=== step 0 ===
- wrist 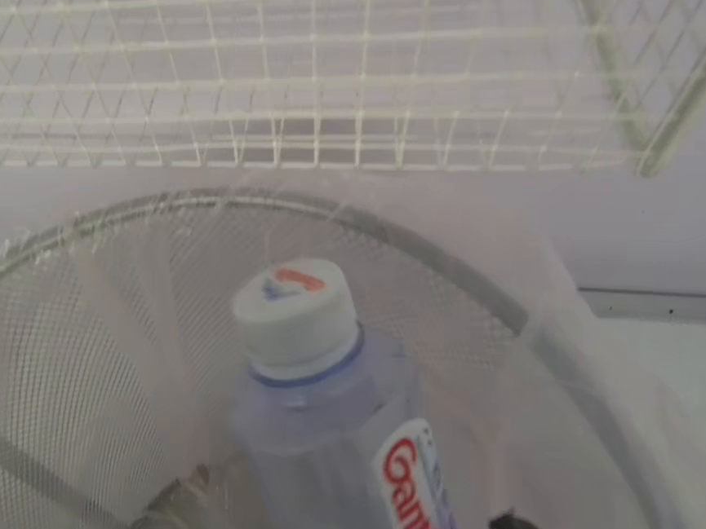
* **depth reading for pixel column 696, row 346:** 518 mm
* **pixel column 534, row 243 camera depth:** 189 mm
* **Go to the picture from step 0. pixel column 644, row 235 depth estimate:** 497 mm
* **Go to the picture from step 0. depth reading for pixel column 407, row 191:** 207 mm
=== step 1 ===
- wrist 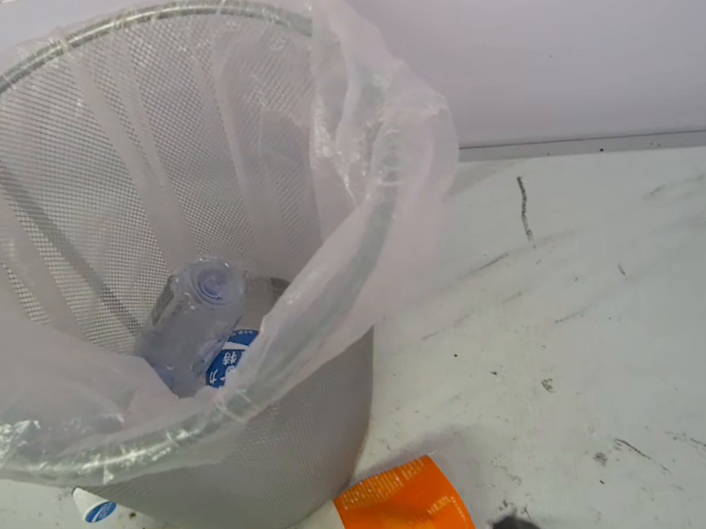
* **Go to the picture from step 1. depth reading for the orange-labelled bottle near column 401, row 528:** 370 mm
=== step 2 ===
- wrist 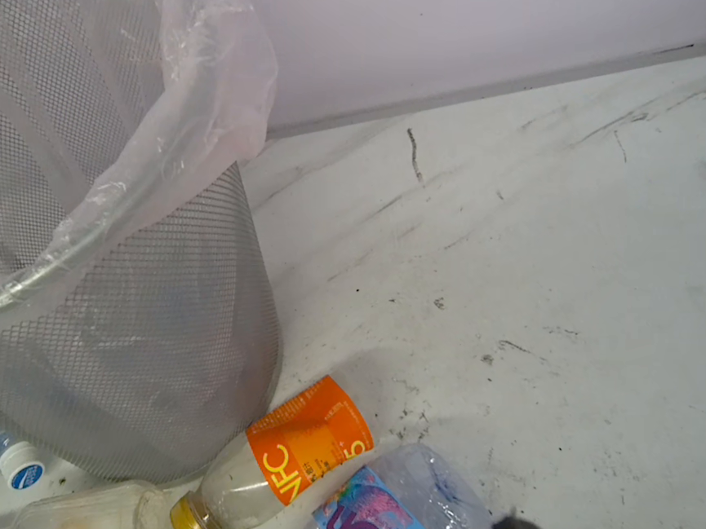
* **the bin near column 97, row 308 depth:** 228 mm
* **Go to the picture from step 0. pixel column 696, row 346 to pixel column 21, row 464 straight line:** 506 mm
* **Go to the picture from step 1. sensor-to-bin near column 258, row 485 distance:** 299 mm
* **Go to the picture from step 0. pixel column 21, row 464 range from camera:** 233 mm
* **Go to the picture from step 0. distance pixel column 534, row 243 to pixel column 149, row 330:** 169 mm
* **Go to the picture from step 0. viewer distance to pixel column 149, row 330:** 252 mm
